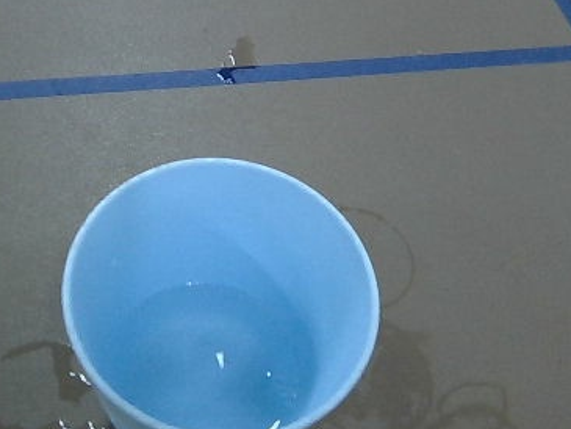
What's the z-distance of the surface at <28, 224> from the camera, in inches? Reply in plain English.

The camera is 10.6 in from the surface at <28, 224>.

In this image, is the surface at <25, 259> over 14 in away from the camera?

No

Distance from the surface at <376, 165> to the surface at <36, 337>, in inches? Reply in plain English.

Just about 6.1 in.

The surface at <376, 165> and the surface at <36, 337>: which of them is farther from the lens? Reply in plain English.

The farther one is the surface at <376, 165>.

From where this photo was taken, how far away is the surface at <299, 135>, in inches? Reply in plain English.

12.4 in from the camera.

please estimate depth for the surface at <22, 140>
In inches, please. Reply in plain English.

About 11.4 in from the camera.

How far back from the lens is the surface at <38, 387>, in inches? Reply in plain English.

9.3 in, roughly.

